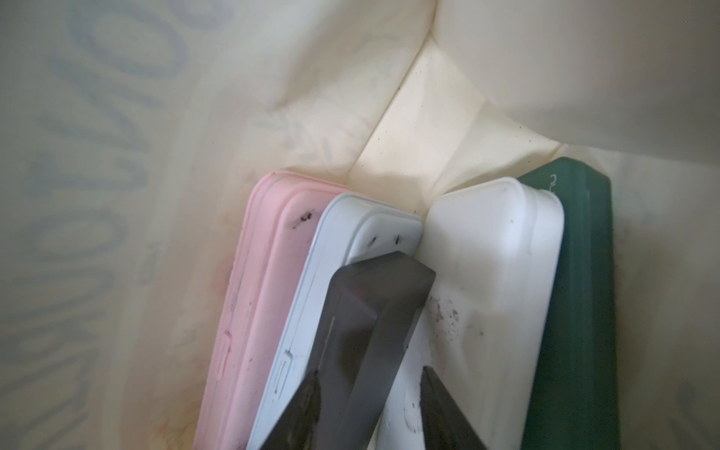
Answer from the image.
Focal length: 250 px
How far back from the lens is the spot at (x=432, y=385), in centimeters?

8.1 cm

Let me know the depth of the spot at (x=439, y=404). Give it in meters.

0.073 m

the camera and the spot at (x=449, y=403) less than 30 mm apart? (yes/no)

no

